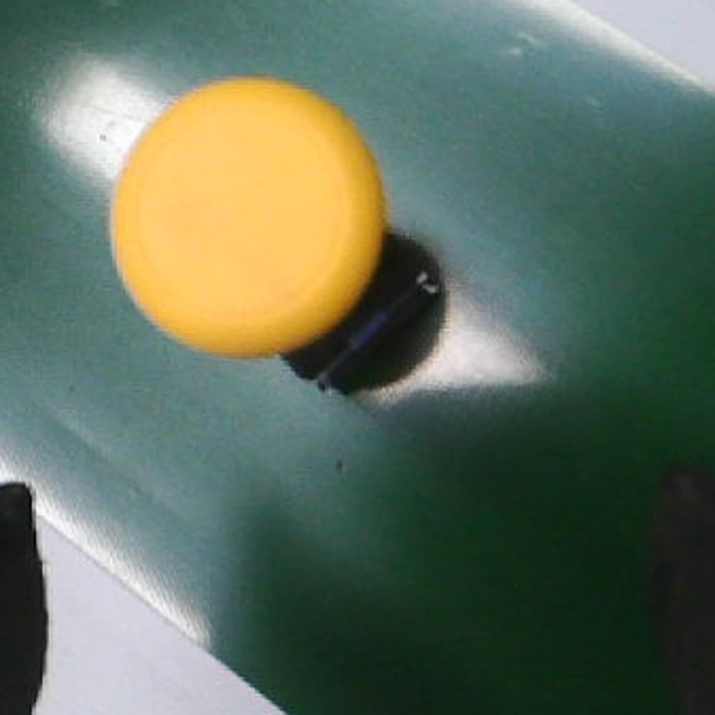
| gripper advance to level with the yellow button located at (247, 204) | 3.2 centimetres |
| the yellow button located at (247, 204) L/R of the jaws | Left |
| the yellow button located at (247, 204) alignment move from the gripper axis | Left by 1.6 centimetres, up by 3.1 centimetres |
